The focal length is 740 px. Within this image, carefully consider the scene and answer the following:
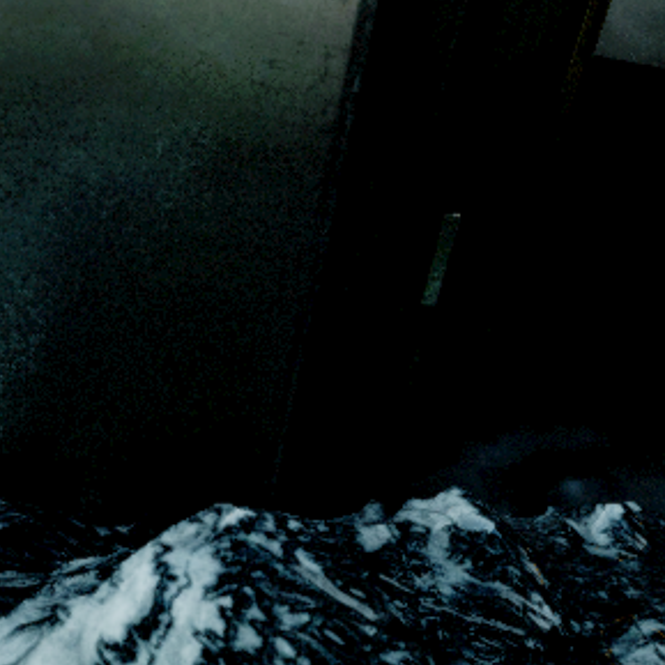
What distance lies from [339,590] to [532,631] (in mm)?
295

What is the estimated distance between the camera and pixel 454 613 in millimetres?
967

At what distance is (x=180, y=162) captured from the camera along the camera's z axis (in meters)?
1.32

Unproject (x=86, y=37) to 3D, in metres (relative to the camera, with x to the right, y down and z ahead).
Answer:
(-0.40, -0.49, 1.17)

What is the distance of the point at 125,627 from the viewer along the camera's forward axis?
759 mm

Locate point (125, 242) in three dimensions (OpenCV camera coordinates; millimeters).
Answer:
(-385, -181, 1394)

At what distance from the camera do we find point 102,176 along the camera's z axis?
1314 millimetres

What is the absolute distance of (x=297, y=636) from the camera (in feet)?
2.66

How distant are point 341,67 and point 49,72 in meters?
0.49

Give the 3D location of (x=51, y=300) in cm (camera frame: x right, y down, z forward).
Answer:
(-53, -8, 144)

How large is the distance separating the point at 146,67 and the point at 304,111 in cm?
28

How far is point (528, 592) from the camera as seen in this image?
1.04 metres

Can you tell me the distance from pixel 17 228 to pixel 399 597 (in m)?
0.92

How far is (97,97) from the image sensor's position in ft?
4.04

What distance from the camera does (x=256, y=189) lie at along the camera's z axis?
4.48 ft

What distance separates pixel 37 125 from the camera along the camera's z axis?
49.1 inches
